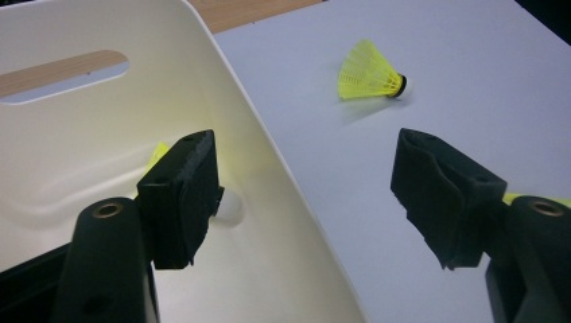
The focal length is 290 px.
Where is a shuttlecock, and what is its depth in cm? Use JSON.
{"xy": [369, 78], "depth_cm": 30.7}
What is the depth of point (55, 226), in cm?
24.1
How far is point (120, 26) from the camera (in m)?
0.18
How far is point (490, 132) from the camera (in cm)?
33.9
